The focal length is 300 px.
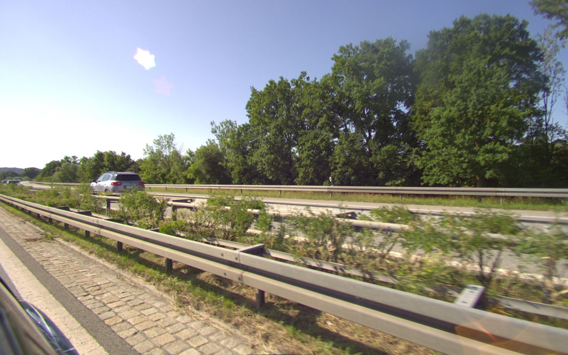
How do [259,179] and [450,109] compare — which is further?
[259,179]

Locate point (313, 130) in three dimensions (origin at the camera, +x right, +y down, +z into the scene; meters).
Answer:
(5.82, -7.78, 50.73)

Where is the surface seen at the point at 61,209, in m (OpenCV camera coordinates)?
(-6.10, 0.91, 8.27)

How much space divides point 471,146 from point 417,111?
37.6 feet

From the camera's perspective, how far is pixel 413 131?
118ft

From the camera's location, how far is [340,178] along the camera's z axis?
38.4 metres

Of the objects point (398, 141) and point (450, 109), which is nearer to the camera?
point (450, 109)

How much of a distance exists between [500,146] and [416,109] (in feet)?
53.6

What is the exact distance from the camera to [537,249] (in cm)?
214

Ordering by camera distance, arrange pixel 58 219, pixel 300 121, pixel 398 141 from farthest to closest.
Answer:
1. pixel 300 121
2. pixel 398 141
3. pixel 58 219

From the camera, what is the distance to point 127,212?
9.99m

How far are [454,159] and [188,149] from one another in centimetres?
5830

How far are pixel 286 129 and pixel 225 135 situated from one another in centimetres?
1609

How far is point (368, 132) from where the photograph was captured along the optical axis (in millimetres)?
43265

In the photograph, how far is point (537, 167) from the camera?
31388 mm

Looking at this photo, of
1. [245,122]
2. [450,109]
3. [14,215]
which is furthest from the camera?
[245,122]

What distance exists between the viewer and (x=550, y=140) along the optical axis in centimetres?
3572

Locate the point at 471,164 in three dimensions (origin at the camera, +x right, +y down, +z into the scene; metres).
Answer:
(14.48, -0.84, 22.30)

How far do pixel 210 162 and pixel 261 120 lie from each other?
52.3 feet

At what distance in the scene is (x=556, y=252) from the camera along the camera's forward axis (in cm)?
200

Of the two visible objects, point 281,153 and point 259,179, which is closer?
point 281,153

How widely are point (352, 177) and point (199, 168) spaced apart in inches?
1417

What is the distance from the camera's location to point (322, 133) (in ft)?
150
